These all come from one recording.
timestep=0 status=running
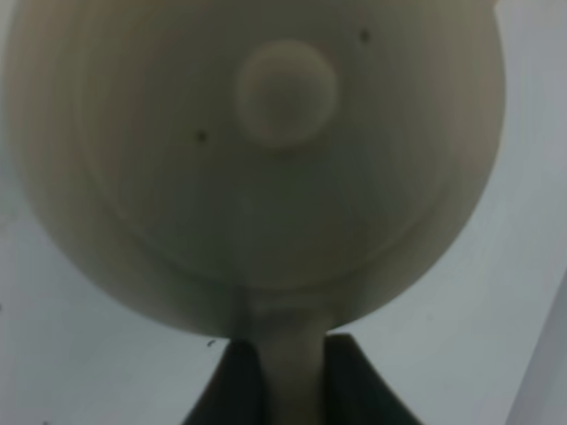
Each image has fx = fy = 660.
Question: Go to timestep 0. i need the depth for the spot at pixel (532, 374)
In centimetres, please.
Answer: 51.7

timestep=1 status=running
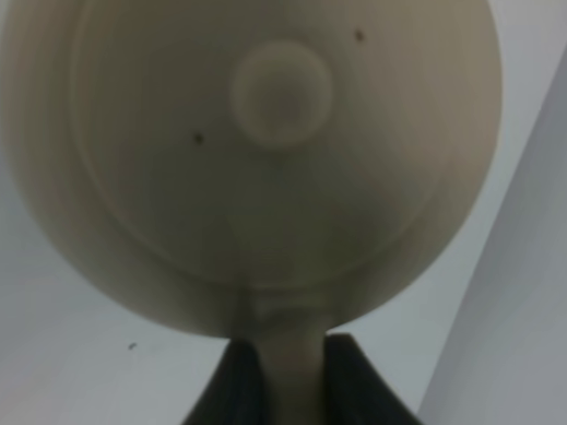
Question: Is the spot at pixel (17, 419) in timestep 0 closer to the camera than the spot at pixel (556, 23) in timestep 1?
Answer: yes

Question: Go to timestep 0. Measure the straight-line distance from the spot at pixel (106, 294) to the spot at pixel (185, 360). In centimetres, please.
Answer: 6.2

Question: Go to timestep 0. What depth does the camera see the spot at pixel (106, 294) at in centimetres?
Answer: 23.2

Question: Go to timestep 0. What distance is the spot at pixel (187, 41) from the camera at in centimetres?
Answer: 17.0

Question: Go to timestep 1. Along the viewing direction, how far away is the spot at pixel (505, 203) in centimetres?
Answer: 44.1

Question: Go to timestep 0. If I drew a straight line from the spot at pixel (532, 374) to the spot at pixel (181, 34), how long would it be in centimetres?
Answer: 44.2

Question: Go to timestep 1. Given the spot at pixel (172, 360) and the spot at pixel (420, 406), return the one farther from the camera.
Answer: spot at pixel (420, 406)

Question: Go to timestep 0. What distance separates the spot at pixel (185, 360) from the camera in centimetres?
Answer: 28.0

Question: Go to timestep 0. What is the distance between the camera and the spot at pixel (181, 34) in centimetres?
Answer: 17.0

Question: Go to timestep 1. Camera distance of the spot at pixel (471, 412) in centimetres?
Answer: 53.7

